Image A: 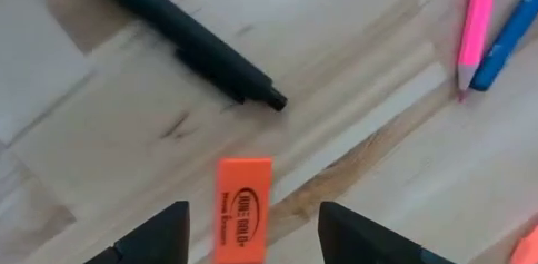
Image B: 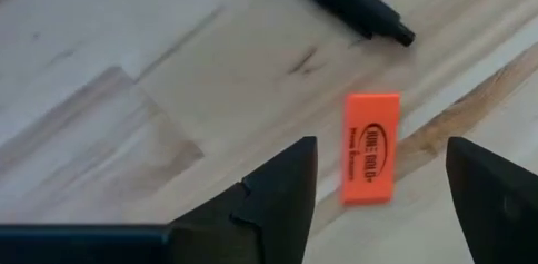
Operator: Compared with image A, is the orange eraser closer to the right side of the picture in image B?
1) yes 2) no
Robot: 1) yes
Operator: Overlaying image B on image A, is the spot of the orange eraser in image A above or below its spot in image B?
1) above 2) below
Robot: 2) below
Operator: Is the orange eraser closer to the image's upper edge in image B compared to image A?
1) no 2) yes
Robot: 2) yes
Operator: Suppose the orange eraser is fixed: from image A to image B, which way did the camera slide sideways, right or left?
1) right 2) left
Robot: 2) left
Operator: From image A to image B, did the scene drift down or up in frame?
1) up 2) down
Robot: 1) up
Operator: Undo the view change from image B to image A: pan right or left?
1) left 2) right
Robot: 1) left
